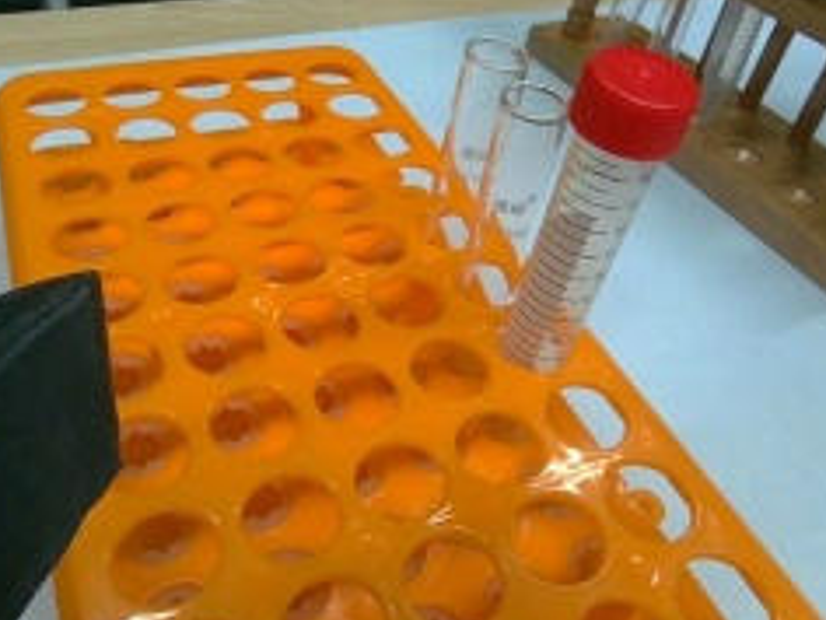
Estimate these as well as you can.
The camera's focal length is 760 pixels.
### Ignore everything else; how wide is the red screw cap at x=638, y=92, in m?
0.020 metres

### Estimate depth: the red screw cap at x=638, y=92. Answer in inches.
5.0 inches

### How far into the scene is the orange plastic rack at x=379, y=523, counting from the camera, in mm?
142 millimetres

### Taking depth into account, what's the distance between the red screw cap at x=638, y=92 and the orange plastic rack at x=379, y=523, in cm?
9.0 centimetres

